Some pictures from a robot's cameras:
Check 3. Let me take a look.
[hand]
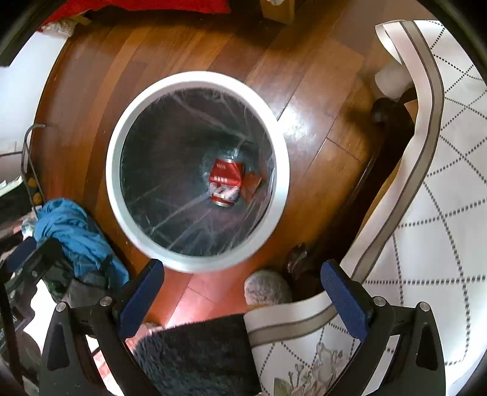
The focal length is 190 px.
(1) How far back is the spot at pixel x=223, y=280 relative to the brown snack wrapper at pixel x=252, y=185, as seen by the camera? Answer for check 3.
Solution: 15.2 centimetres
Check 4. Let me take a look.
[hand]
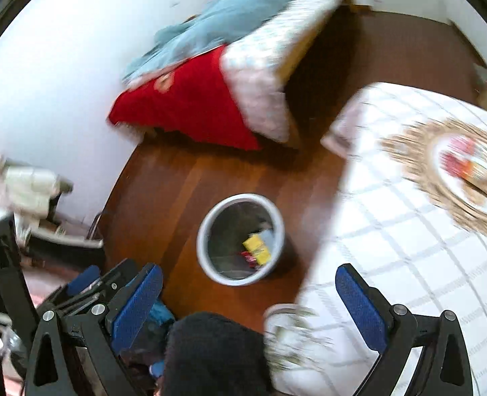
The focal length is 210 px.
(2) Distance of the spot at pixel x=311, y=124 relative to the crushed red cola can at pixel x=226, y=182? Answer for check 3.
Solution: 23.8 centimetres
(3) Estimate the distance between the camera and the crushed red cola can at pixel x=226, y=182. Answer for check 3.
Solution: 39.6 centimetres
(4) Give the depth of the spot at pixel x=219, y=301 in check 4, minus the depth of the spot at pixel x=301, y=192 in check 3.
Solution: 31.4 centimetres
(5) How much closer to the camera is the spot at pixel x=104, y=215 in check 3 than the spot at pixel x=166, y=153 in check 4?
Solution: 81.4 centimetres
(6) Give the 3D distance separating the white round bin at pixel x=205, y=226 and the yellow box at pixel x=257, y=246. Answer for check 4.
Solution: 19.2 centimetres
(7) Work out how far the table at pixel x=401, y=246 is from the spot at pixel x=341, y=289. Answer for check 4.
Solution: 17.7 centimetres
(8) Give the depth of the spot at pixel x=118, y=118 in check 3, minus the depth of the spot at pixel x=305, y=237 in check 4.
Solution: -21.1 centimetres
